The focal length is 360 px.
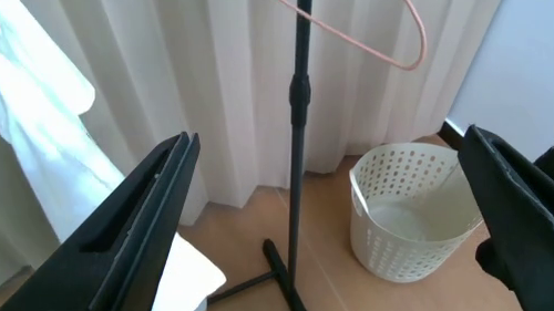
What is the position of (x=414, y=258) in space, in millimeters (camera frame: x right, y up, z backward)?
(394, -294, -1011)

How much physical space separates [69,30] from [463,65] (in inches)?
51.42

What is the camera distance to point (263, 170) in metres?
1.378

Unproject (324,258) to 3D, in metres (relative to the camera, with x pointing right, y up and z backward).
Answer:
(0.165, -0.360, -1.261)

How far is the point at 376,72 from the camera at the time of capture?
1203 millimetres

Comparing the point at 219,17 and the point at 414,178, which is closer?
the point at 219,17

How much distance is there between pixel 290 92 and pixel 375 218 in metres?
0.909

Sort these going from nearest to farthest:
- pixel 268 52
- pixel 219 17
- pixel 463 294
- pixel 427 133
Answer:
1. pixel 219 17
2. pixel 268 52
3. pixel 463 294
4. pixel 427 133

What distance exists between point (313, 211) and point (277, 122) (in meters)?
0.407

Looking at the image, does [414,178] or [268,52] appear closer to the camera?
[268,52]

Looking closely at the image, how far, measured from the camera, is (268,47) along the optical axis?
99.9 centimetres

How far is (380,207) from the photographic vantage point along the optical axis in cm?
136.0

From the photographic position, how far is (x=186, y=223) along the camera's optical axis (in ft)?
4.246

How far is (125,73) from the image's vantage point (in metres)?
0.832

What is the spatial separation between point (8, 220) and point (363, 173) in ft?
3.320

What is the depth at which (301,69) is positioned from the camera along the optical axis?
53.9 centimetres

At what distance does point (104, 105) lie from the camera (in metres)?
0.895

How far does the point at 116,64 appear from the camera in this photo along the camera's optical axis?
2.682 feet

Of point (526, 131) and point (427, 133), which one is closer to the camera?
point (526, 131)

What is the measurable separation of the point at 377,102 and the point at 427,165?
11.56 inches

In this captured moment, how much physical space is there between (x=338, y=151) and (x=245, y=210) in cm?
42.5

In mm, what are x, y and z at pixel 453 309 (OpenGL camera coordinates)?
(571, -498, -1130)

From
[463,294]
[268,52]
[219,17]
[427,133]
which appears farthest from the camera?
[427,133]
